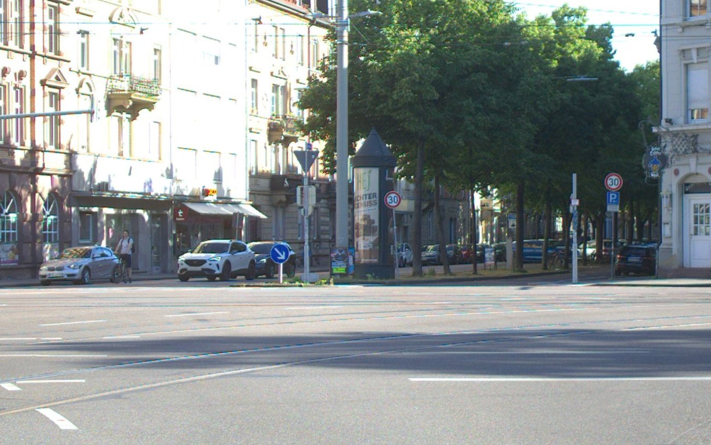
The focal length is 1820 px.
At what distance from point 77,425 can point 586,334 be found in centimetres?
1168

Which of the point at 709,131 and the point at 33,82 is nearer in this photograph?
the point at 709,131

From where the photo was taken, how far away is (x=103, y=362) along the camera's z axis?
18789mm

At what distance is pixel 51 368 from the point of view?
58.8ft

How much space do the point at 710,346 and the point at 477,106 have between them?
47.8 metres

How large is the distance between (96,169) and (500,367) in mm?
60180

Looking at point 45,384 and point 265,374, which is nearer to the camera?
point 45,384

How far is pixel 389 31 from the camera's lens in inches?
2706

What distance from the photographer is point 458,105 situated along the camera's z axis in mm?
71699

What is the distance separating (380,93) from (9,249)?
15.4 meters

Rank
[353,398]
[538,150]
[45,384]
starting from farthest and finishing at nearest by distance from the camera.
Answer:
[538,150] > [45,384] > [353,398]

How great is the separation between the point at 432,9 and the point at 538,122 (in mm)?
10106

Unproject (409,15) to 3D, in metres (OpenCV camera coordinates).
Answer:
(2.02, -7.63, 67.65)

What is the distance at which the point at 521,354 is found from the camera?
65.6 feet

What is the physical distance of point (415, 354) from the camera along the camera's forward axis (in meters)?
20.3

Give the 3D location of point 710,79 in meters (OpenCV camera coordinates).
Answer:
(11.54, -4.60, 59.15)

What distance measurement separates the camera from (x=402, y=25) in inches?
2664

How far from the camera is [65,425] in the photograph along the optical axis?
42.6 ft

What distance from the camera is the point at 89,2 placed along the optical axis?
76.9m

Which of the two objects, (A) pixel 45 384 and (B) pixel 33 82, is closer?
(A) pixel 45 384

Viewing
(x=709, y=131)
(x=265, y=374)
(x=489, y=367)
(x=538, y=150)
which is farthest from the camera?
(x=538, y=150)

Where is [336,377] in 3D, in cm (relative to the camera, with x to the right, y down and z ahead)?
(-18, 145, 1708)

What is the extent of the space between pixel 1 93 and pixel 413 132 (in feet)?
52.3
